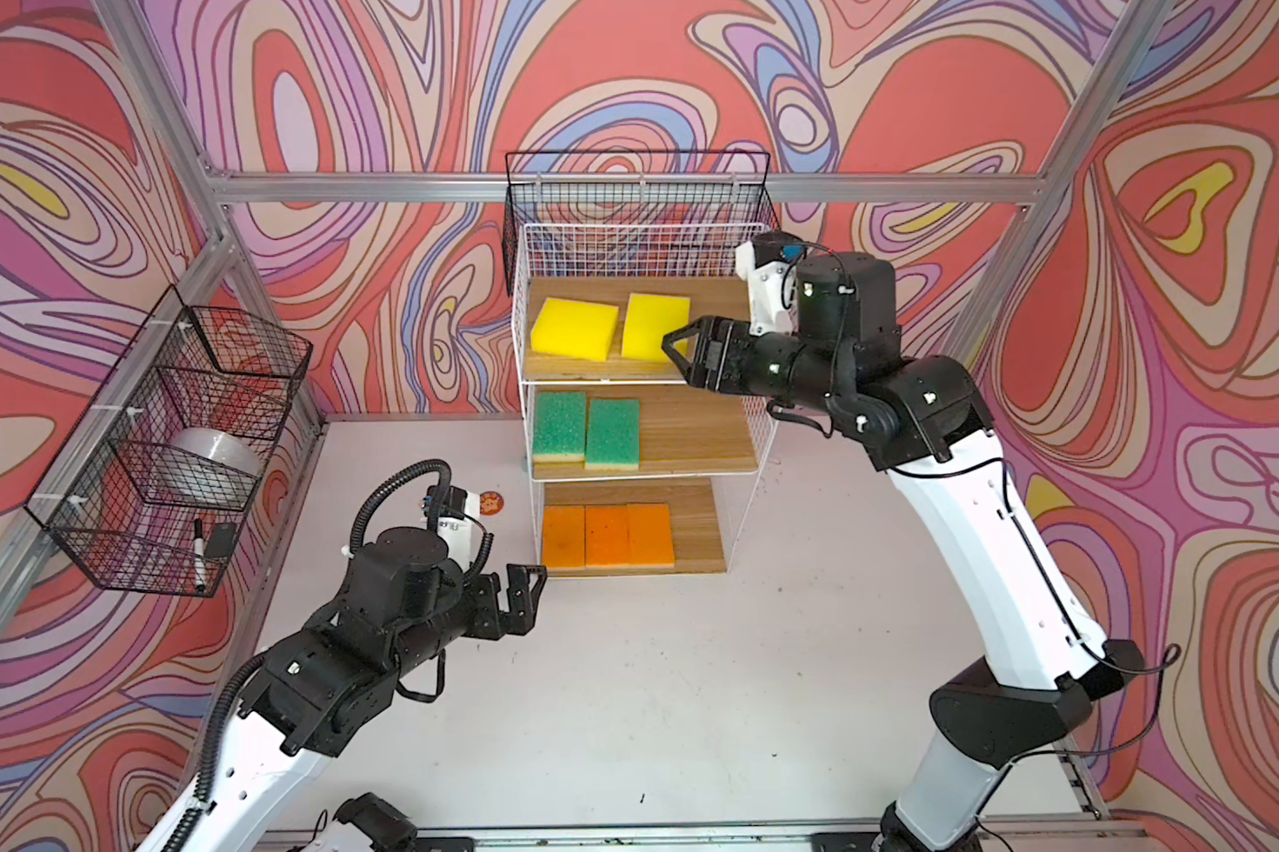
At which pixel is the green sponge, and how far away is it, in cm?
(561, 425), 85.2 cm
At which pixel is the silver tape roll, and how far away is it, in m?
(217, 456), 0.734 m
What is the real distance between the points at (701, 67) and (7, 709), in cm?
105.6
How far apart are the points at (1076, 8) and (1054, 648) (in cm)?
83.6
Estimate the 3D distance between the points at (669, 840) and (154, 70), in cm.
114.0
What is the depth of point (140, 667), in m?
0.79
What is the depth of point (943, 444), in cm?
44.4
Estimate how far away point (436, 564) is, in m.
0.50
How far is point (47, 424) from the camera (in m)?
0.66
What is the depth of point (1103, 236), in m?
0.85
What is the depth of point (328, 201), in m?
0.95
